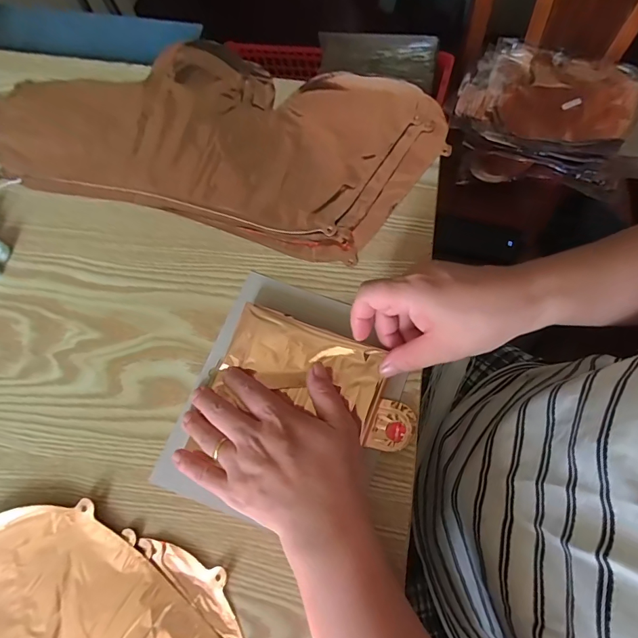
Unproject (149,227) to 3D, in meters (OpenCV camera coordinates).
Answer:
(-0.157, -0.083, 0.405)

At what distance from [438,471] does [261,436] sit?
0.23 meters

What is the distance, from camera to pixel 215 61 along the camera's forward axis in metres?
0.47

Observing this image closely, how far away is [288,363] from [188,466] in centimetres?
10.6

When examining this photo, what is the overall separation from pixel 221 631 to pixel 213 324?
0.24m

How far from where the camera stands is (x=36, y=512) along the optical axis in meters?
0.31

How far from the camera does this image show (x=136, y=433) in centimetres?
33.7

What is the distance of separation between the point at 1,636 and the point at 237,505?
0.20 m

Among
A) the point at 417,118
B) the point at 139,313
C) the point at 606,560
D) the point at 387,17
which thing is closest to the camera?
the point at 606,560

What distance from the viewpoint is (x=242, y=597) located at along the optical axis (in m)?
0.28

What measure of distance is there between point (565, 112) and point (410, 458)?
2.298 feet

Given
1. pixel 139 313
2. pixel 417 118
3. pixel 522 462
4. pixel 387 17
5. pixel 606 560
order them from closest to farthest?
pixel 606 560 → pixel 522 462 → pixel 139 313 → pixel 417 118 → pixel 387 17

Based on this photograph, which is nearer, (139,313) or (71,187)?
(139,313)

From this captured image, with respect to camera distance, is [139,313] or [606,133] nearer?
[139,313]

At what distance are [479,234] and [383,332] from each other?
0.48 metres

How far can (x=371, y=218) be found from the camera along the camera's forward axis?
0.38 metres

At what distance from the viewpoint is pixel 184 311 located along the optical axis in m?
0.37

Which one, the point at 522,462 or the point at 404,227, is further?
the point at 404,227

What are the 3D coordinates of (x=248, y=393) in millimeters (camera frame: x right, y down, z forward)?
(-50, 57, 297)

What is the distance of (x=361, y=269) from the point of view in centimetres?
36.4

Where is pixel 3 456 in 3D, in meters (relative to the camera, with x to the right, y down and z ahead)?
(-0.252, 0.114, 0.346)

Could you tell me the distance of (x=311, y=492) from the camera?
0.798ft

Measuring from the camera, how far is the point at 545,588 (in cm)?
23.1
